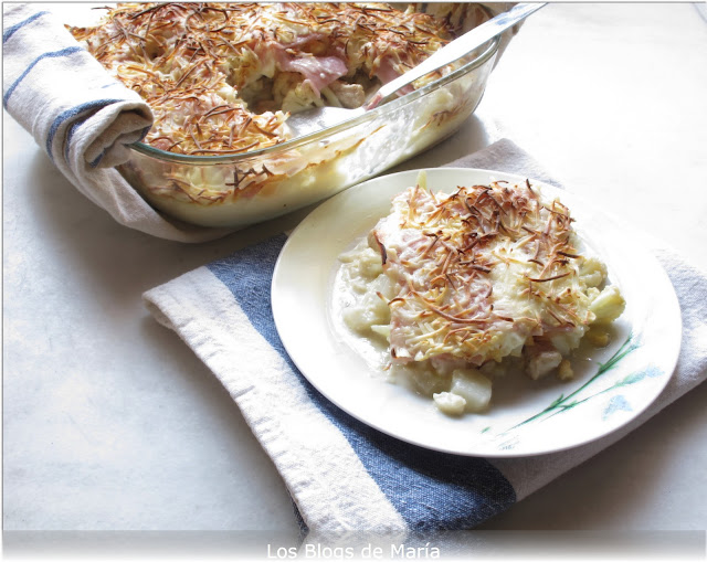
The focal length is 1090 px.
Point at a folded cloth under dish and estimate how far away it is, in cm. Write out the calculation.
Location: (352, 449)
Endpoints: (149, 308), (697, 383)
Apparent span = sqrt((697 - 149)^2 + (383 - 308)^2) = 553 px
Actual span: about 32.8 cm
Distance from the camera = focal length * actual span / apparent span = 1090 * 32.8 / 553 = 64.7 cm
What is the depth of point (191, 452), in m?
0.670
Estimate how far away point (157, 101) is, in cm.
77.3
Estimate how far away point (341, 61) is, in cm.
86.3
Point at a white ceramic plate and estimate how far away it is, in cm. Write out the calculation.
Location: (514, 393)
Endpoints: (272, 294), (669, 373)
Apparent span = sqrt((669 - 272)^2 + (373 - 294)^2) = 405 px
Actual span: about 24.8 cm
Distance from the camera = focal length * actual span / apparent span = 1090 * 24.8 / 405 = 66.7 cm
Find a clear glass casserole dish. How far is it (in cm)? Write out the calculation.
Location: (307, 157)
Endpoints: (151, 203), (479, 97)
Apparent span = sqrt((479 - 151)^2 + (203 - 97)^2) = 345 px
Actual span: about 24.1 cm
Distance from the camera = focal length * actual span / apparent span = 1090 * 24.1 / 345 = 76.1 cm
